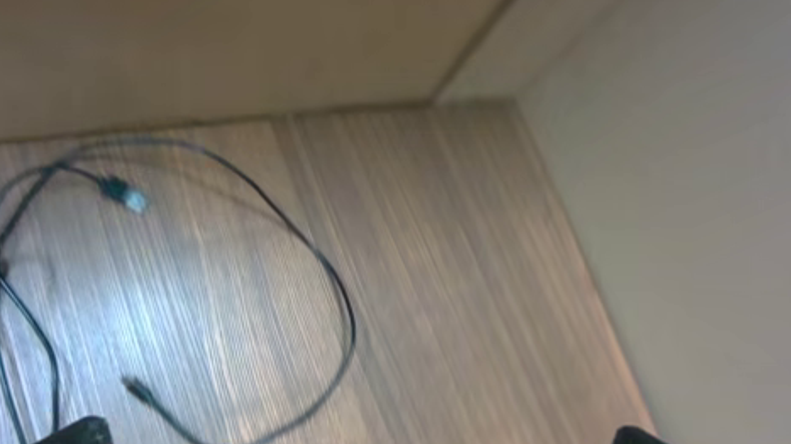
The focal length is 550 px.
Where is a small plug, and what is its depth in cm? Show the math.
Location: (117, 188)
Endpoints: (103, 182), (146, 206)
Apparent size = √((146 - 103)² + (206 - 182)²) = 49 px
True size ≈ 3.6 cm
Depth = focal length × true size / apparent size = 550 × 3.6 / 49 = 40.4 cm
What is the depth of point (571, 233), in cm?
57.1
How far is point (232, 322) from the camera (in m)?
0.414
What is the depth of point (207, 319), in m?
0.408
